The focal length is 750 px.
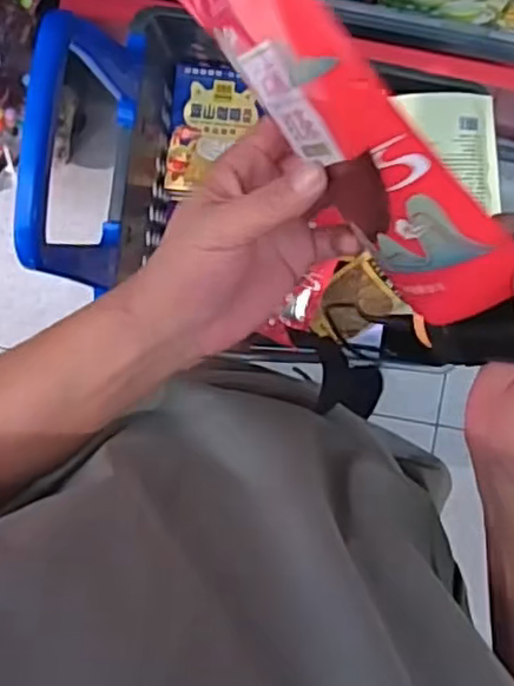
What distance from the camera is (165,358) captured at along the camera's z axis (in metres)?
0.40

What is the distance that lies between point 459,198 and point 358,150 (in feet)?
0.14

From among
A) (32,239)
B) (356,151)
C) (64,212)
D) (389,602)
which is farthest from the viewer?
(64,212)

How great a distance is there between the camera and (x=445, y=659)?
324 mm

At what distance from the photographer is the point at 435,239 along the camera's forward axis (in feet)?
1.02

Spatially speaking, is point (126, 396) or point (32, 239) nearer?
point (126, 396)

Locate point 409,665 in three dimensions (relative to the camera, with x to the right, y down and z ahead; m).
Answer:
(0.059, 0.123, 0.309)

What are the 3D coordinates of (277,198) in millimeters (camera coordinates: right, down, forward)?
(9, -68, 342)

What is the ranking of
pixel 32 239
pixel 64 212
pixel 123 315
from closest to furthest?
pixel 123 315 → pixel 32 239 → pixel 64 212

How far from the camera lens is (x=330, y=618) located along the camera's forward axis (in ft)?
1.03

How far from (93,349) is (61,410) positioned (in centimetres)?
3.8

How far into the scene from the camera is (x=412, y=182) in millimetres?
294

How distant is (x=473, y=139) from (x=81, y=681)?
0.83 meters

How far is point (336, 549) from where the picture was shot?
1.165ft

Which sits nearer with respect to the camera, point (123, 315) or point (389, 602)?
point (389, 602)

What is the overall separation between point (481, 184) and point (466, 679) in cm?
72.4

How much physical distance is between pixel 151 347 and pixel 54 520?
0.11m

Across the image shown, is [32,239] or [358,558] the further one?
[32,239]

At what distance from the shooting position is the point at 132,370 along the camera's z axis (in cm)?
39.6

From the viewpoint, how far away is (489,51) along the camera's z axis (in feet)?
3.17

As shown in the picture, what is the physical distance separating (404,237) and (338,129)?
0.06 m

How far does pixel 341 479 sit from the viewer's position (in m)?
0.41

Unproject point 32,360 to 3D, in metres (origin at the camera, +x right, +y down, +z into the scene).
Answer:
(-0.116, 0.008, 0.387)
